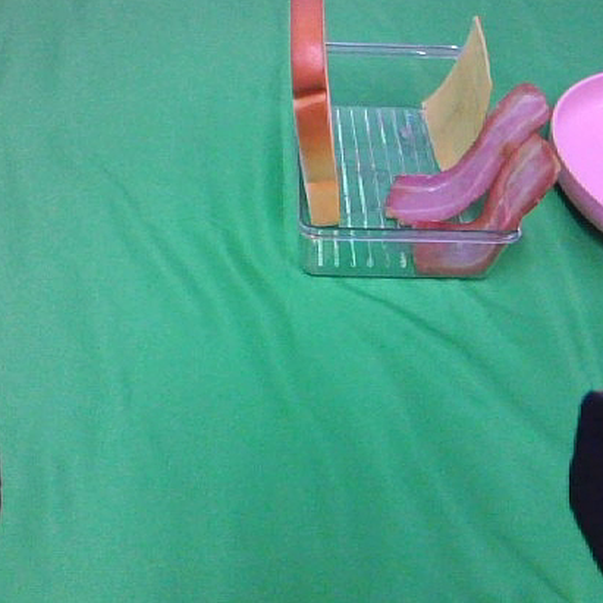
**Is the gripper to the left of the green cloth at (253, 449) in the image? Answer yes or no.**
No.

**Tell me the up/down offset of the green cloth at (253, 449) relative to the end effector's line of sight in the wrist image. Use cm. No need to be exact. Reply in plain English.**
Aligning the fingers with the green cloth at (253, 449), as seen in the wrist camera, takes a vertical move of 16 centimeters down.

